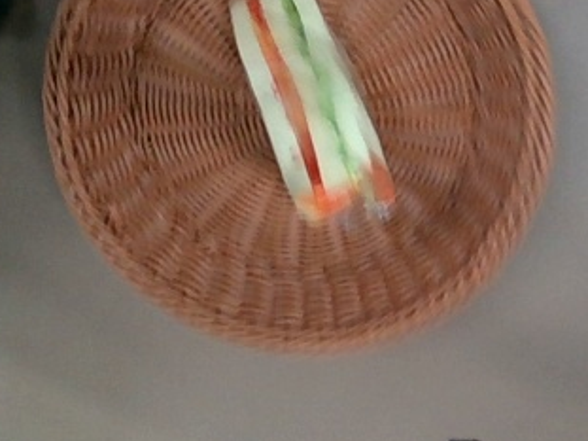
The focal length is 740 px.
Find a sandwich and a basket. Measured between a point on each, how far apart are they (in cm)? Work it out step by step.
Sandwich: at (312, 118), depth ≈ 38.5 cm
Basket: at (165, 184), depth ≈ 47.0 cm
Offset in the image plane ≈ 10.4 cm
Depth offset = 47.0 - 38.5 = 8.5 cm
Distance = √(offset in the image plane² + depth offset²) = √(10.4² + 8.5²) = 13.4 cm
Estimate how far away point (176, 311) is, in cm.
45.3
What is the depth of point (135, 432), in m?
0.548
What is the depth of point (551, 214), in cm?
48.4
